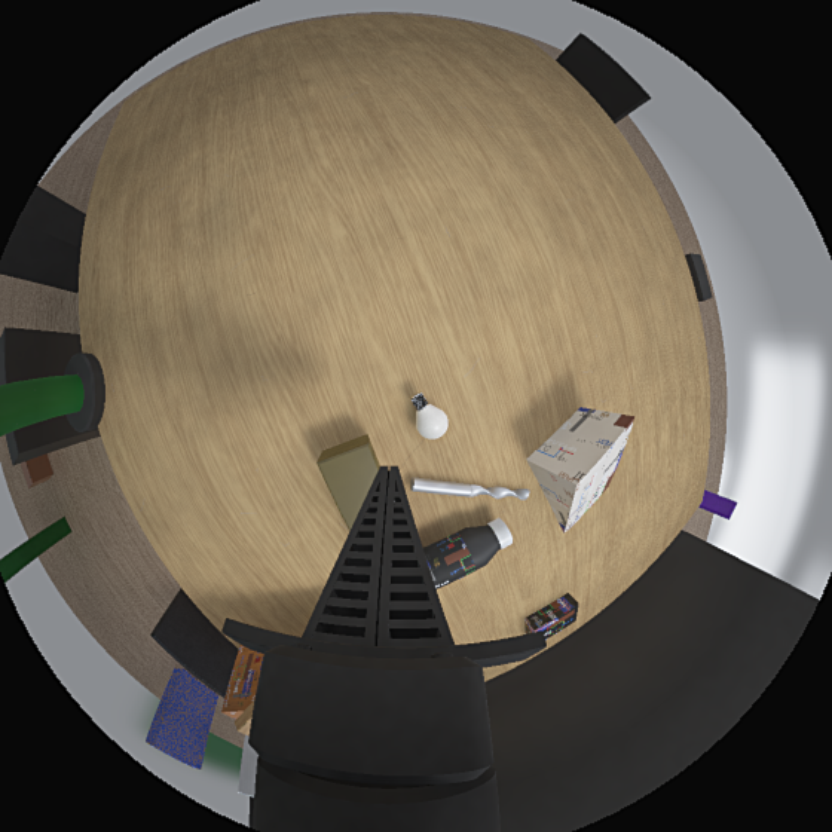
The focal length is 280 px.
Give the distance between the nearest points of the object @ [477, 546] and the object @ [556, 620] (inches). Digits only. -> 7
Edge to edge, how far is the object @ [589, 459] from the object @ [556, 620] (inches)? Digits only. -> 5
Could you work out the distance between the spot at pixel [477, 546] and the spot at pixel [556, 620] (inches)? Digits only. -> 10
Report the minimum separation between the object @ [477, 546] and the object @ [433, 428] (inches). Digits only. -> 4
